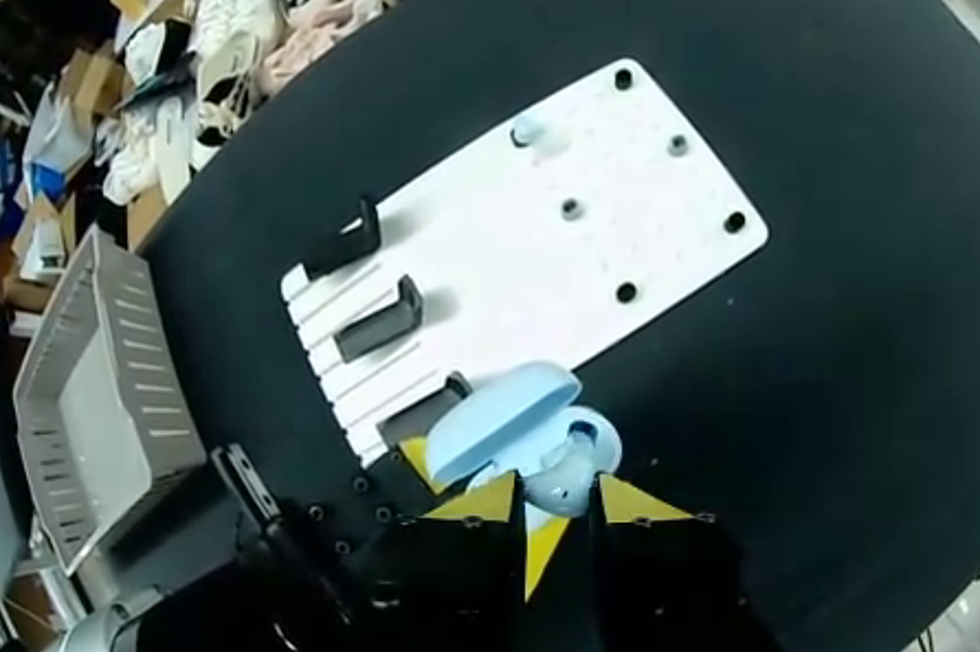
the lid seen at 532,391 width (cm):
1.7
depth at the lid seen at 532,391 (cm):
11.4
